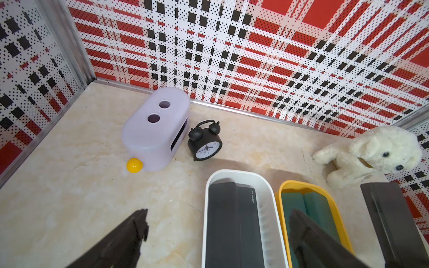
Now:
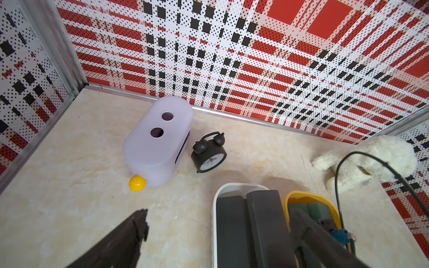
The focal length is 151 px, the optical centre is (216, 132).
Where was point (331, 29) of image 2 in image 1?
[327, 18]
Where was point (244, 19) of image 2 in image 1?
[239, 11]
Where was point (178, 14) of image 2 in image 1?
[176, 9]
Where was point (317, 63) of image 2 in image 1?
[315, 54]
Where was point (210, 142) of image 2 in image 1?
[205, 130]
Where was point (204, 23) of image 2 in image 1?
[201, 16]
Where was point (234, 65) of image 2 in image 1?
[232, 58]
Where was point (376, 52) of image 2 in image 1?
[377, 40]
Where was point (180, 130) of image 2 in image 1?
[176, 117]
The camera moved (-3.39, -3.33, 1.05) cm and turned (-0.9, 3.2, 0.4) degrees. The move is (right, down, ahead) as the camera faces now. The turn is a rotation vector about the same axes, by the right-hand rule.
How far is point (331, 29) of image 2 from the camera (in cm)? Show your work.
Match in image 1: (327, 18)
Lens distortion: small, but non-square pixels can throw off triangulation
Depth ≈ 38.3 cm
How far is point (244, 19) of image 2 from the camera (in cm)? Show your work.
Match in image 1: (239, 11)
Lens distortion: small, but non-square pixels can throw off triangulation
Depth ≈ 36.8 cm
